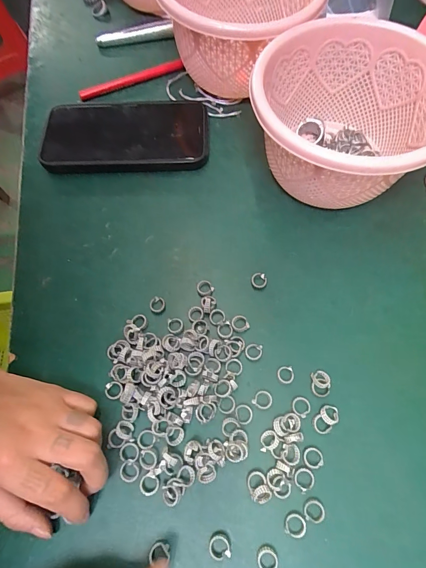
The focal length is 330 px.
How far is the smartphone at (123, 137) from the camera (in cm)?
32.6
